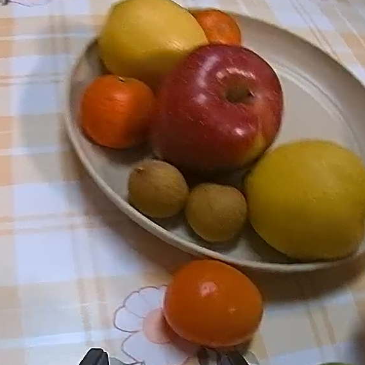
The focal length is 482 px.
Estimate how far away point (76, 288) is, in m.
0.21
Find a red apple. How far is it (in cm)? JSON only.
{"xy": [217, 114], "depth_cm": 20.2}
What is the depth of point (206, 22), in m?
0.27
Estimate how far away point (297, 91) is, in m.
0.30
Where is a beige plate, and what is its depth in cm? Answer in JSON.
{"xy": [338, 95], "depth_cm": 29.5}
